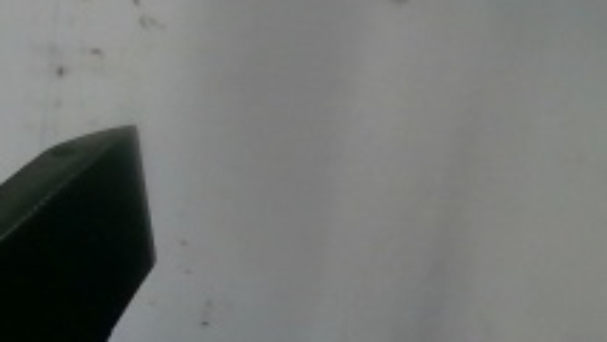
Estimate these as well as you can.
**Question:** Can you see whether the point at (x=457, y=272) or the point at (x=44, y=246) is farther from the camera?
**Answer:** point at (x=457, y=272)

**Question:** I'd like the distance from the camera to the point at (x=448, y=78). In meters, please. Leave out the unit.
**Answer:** 0.224

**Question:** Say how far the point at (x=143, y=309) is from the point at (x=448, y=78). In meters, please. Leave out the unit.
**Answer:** 0.147

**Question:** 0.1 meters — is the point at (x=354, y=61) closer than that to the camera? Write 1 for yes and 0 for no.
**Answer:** 0

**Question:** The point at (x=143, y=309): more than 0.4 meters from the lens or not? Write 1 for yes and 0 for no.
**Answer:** 0

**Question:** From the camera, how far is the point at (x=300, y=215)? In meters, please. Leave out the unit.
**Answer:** 0.237

